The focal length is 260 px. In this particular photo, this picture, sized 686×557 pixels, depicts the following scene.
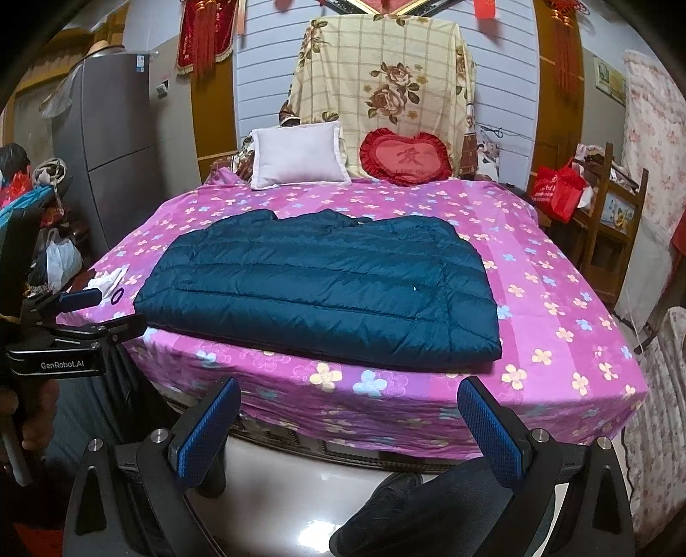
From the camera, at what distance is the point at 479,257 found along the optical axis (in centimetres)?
36.5

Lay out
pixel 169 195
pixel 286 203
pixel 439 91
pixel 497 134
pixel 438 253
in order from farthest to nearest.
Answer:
1. pixel 169 195
2. pixel 497 134
3. pixel 439 91
4. pixel 286 203
5. pixel 438 253

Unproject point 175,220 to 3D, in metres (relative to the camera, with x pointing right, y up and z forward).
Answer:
(-0.594, 0.289, 0.752)

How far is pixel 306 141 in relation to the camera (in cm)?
100.2

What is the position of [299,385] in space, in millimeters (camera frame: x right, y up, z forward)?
(-59, -106, 327)

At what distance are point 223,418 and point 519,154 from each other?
1.677m

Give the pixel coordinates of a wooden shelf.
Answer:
[613,223]

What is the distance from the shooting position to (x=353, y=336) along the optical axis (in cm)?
30.5

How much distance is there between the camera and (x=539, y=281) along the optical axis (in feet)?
1.495

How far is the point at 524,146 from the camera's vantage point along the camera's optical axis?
3.371 ft

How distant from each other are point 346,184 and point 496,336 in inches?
35.62

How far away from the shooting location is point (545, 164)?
103.3 cm

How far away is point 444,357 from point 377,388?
90mm

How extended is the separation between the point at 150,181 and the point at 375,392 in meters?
1.770

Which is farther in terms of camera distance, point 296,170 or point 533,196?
point 533,196

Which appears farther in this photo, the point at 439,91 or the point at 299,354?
the point at 439,91

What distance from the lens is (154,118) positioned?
116.3cm

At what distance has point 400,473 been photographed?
1.856 feet
